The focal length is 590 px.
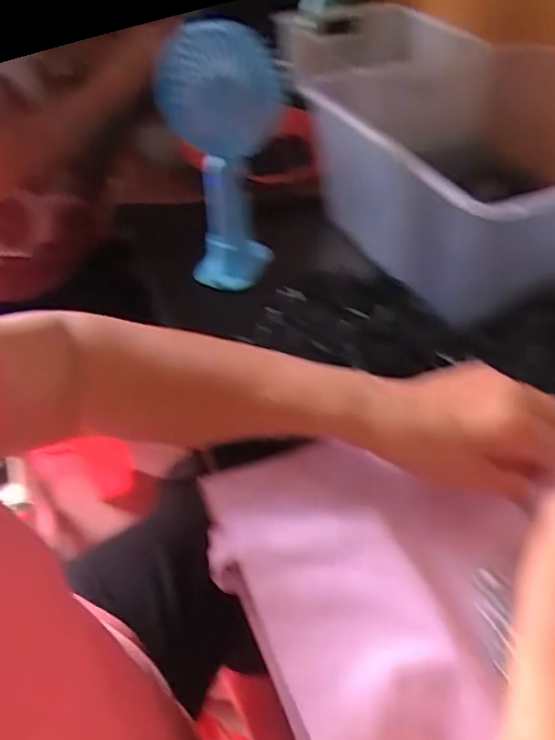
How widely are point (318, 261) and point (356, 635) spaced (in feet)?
1.201

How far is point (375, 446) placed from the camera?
1.230 feet

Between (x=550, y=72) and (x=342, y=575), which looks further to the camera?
(x=550, y=72)

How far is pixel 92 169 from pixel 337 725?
75.3cm

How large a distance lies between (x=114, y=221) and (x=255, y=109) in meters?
0.274

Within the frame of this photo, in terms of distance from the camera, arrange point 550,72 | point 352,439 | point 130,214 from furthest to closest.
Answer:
point 130,214 → point 550,72 → point 352,439

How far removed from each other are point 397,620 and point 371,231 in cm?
35.8

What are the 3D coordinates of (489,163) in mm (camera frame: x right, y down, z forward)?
(301, -292, 832)

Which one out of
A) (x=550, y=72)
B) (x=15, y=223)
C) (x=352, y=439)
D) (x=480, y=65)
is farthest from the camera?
(x=15, y=223)

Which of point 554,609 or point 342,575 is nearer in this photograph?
point 554,609

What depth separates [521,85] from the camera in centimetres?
56.6

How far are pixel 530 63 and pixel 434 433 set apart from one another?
14.54 inches

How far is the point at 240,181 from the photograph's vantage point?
52.7 centimetres

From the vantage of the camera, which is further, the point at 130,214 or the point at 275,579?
the point at 130,214

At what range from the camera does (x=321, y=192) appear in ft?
1.996

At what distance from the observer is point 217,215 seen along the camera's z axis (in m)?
0.545

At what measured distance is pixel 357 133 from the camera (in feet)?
1.556

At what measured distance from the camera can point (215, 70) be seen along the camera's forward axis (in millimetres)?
444

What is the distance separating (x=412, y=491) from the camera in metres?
0.398

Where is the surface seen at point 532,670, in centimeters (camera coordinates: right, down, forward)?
(10.5, 12.4, 24.3)

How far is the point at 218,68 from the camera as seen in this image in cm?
44.1

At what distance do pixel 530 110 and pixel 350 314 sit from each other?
343mm

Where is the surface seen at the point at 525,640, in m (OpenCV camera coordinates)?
(0.105, 0.114, 0.248)
